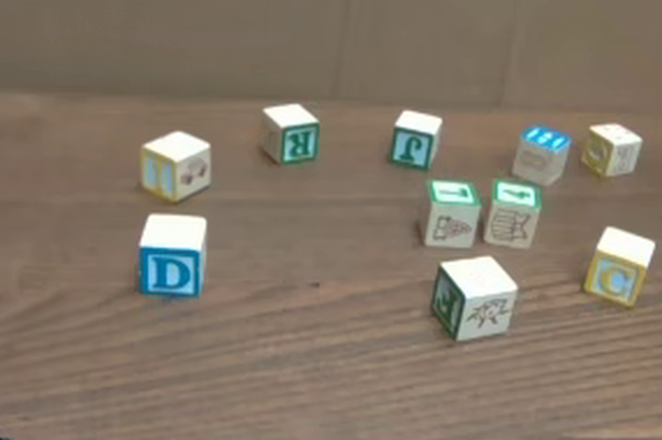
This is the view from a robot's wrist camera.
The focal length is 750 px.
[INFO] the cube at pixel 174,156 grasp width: 1.6 inches
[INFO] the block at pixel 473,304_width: 1.6 inches
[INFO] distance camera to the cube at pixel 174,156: 17.6 inches
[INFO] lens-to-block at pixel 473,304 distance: 14.7 inches
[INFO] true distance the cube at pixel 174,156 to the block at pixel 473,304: 7.9 inches
